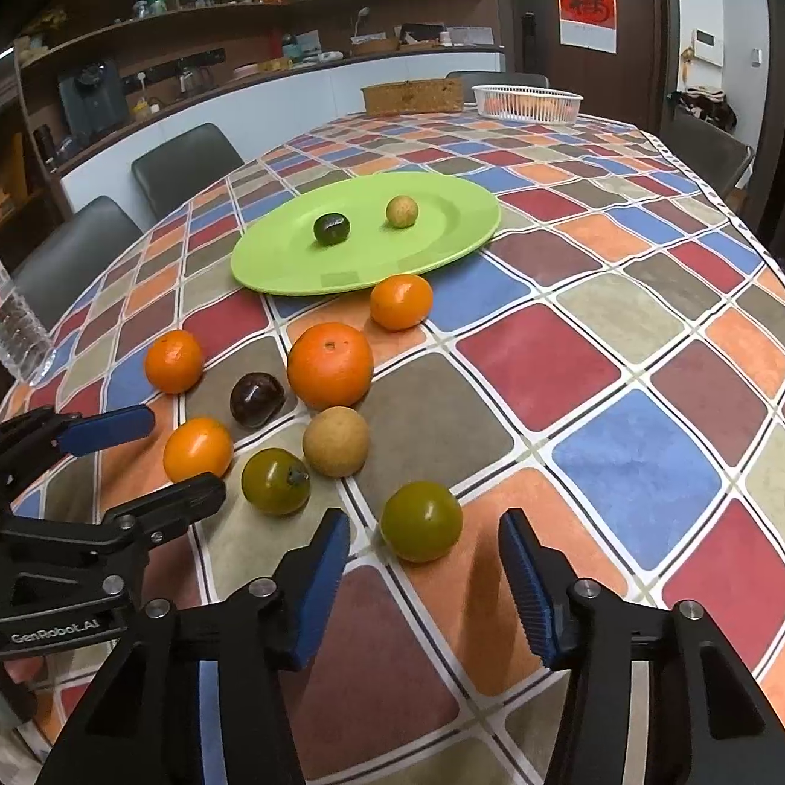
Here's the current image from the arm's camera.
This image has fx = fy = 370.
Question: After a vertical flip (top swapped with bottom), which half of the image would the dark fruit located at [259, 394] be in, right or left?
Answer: Left.

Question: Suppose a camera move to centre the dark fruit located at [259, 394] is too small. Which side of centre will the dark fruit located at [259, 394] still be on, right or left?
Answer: Left.

